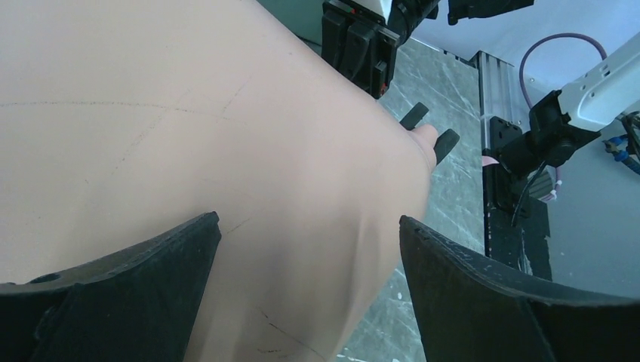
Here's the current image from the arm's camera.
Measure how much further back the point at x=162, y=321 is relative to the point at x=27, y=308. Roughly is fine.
Close to 2 in.
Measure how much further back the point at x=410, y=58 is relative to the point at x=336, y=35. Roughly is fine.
Close to 13 in.
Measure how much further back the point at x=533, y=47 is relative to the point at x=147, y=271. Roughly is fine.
Close to 24 in.
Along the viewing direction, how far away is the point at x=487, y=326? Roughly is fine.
I'd estimate 3 in.
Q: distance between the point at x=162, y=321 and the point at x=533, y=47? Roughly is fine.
Approximately 34 in.
